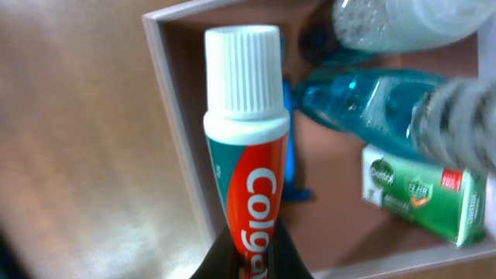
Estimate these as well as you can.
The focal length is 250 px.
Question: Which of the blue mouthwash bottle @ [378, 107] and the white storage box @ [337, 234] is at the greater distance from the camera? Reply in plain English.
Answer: I think the white storage box.

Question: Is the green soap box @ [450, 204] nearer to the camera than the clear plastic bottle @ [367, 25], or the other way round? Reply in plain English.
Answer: It's the clear plastic bottle.

